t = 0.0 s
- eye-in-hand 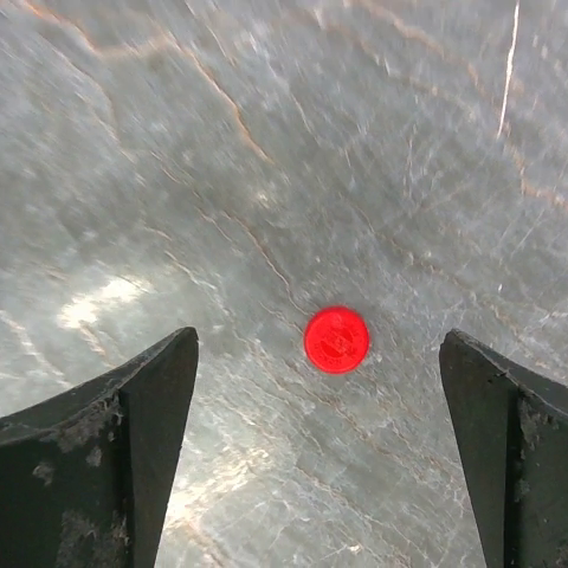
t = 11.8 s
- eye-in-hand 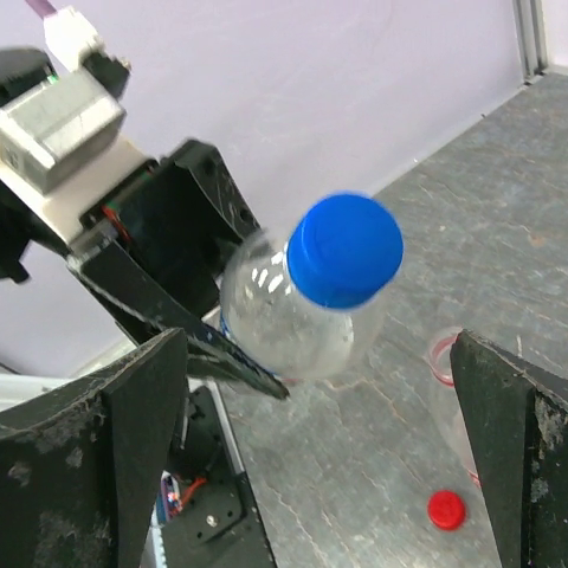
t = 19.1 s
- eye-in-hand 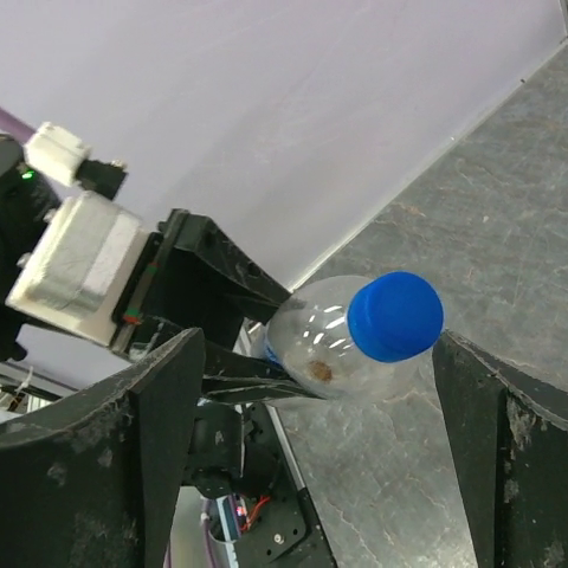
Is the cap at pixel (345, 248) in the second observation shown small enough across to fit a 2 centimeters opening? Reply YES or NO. NO.
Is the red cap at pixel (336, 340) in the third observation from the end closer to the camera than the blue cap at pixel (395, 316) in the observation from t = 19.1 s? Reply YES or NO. NO.
